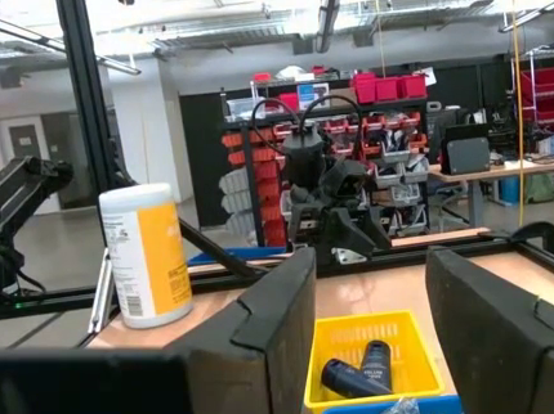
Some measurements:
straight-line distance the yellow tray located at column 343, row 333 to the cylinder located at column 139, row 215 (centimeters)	35.0
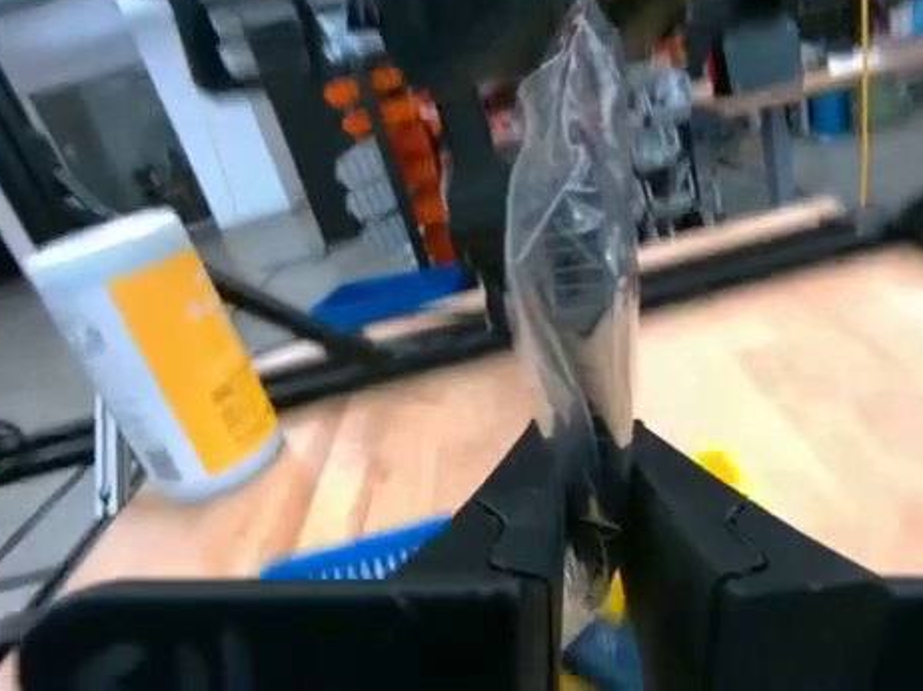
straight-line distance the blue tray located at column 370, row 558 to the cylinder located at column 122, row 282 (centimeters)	27.7
